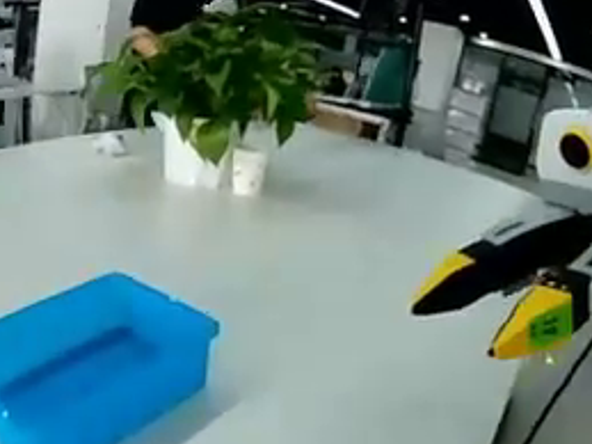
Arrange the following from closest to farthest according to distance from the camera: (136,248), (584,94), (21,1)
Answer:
1. (136,248)
2. (21,1)
3. (584,94)

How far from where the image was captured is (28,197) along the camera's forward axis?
0.71 metres

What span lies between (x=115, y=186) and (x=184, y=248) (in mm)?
300

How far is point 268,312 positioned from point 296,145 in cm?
107.4

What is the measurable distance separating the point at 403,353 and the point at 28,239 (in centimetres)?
47.2

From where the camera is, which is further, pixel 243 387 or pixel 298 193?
pixel 298 193

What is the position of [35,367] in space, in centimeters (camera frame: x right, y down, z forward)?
(-20.2, 10.1, 32.1)

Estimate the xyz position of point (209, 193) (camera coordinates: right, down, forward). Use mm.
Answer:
(-148, -53, 831)

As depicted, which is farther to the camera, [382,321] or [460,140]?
[460,140]

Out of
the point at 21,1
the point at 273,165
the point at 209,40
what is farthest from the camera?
the point at 21,1

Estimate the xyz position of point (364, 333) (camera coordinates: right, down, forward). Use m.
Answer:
(0.068, 0.108, 0.466)

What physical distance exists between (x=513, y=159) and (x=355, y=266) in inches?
228.86

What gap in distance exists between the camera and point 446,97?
6.04 meters

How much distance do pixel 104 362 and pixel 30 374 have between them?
0.06 meters

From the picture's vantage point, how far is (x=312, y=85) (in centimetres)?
80.0

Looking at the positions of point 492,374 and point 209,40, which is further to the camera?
point 209,40

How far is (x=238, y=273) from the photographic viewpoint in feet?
1.79

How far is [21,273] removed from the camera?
18.46 inches

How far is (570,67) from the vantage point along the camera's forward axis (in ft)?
17.03

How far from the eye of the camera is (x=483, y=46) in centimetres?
569.2

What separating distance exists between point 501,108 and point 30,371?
6299mm

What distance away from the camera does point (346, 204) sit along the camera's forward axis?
0.92 metres

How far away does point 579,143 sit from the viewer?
25.1 centimetres
